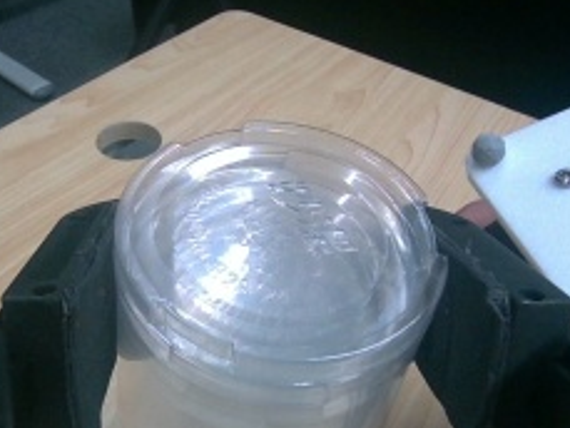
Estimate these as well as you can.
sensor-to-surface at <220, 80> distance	48.5 centimetres.
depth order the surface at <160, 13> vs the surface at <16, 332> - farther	The surface at <160, 13>.
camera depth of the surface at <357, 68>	52.7 centimetres.
